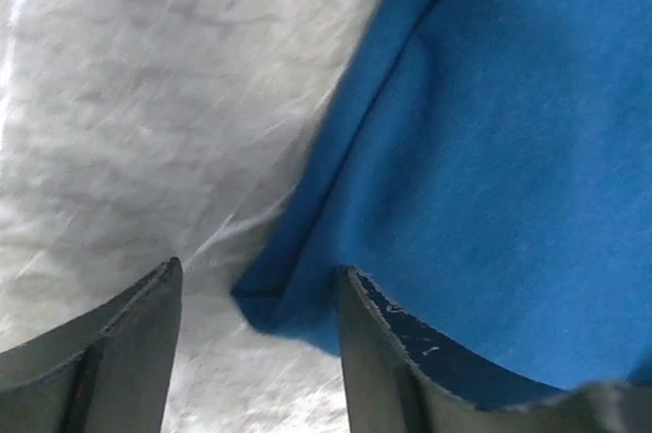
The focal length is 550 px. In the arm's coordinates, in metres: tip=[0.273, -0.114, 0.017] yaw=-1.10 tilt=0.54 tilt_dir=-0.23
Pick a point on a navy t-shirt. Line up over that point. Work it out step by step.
Navy t-shirt: at (531, 151)
Going straight down, the gripper lands at: (246, 256)
Gap right in the image ≈ 0.079 m
Gap up in the image ≈ 0.029 m
Image right, in the arm's axes = (cos(yaw), sin(yaw)) = (cos(-1.10), sin(-1.10)) = (0.454, -0.891)
Image up, in the arm's axes = (-sin(yaw), cos(yaw)) = (0.891, 0.454)
Move = gap right · image right + gap up · image up = 0.079 · (0.454, -0.891) + 0.029 · (0.891, 0.454) = (0.062, -0.057) m
New position = tip + move = (0.273, -0.114) + (0.062, -0.057) = (0.335, -0.171) m
Length of the move = √(0.062² + (-0.057)²) = 0.084 m
Lined up to begin with (within 0.02 m)? 0.084 ≥ 0.02, so no
